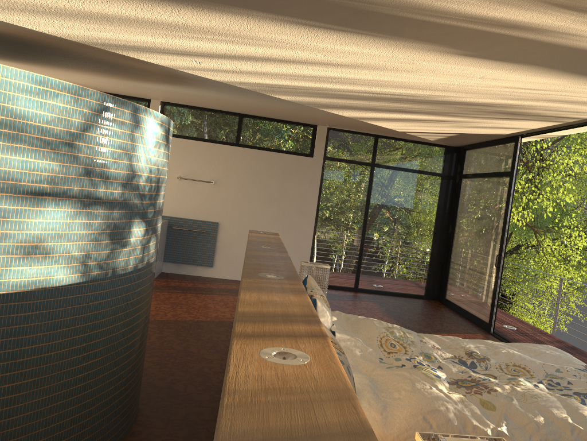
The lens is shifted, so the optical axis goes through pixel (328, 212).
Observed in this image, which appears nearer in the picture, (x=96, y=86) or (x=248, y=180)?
(x=96, y=86)

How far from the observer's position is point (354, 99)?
3.38m

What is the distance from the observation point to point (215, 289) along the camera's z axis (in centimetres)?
678

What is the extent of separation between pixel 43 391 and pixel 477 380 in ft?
6.45

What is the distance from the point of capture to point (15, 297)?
1916 mm

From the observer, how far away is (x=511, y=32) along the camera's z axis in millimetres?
1914

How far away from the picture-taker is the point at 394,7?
1.61 m

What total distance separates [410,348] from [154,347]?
7.74 ft

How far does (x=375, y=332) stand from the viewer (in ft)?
9.57

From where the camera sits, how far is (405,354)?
8.98 feet

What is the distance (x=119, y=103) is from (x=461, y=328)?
208 inches

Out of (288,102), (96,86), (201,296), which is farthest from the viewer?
(201,296)

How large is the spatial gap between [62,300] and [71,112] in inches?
30.1

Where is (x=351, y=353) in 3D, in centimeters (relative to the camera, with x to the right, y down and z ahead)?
(11, 73, 262)

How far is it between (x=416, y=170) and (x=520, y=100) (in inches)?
177

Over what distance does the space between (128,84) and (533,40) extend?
11.2ft

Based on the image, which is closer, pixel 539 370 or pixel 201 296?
pixel 539 370

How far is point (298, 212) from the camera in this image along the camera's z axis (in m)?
7.69

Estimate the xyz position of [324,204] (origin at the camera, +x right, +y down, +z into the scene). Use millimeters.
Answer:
(-65, -127, 7854)

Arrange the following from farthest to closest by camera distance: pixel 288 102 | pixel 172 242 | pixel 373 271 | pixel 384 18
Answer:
pixel 373 271
pixel 172 242
pixel 288 102
pixel 384 18

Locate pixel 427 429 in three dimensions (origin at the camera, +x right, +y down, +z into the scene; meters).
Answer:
(0.38, 0.83, 1.95)

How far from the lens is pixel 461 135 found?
20.4 ft

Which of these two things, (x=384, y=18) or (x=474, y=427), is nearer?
(x=384, y=18)
